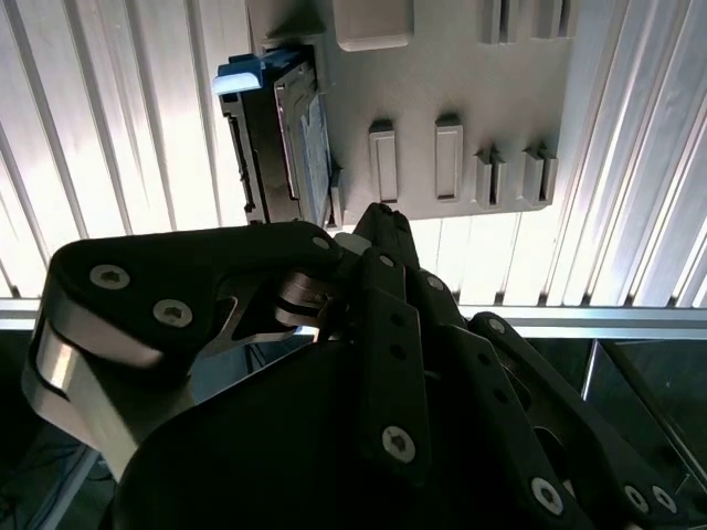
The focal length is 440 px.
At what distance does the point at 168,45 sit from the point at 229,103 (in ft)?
0.57

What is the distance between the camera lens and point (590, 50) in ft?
0.95

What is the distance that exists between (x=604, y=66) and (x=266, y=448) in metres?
0.34

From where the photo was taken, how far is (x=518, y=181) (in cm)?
32.9

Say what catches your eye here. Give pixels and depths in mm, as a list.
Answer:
- disk [289, 126]: 178 mm

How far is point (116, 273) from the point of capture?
3.11 inches

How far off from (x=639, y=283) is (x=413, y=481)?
1.316 feet

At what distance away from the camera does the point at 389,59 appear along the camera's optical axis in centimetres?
29.0

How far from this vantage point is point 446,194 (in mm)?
329

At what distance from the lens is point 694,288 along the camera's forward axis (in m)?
0.38

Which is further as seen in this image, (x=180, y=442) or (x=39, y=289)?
(x=39, y=289)

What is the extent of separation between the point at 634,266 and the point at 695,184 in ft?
0.26

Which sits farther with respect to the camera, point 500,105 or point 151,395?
point 500,105

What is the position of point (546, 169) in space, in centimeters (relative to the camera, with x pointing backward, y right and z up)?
(-30.5, 13.6, 6.5)

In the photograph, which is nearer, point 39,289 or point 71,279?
point 71,279

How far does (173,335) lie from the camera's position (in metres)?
0.07

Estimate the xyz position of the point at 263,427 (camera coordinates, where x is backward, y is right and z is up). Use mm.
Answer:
(-69, -14, -26)

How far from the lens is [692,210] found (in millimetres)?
346
